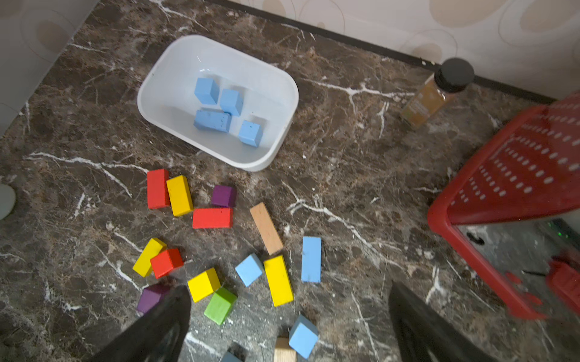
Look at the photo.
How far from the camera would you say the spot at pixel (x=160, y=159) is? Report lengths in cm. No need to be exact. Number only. 37
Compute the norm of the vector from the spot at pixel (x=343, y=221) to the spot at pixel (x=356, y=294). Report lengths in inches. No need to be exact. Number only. 4
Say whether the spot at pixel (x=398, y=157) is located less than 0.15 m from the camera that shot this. nope
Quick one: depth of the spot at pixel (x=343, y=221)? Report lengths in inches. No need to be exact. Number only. 13
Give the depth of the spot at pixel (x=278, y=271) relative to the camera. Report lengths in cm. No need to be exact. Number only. 31
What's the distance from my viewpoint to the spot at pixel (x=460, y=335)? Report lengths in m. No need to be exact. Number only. 0.06
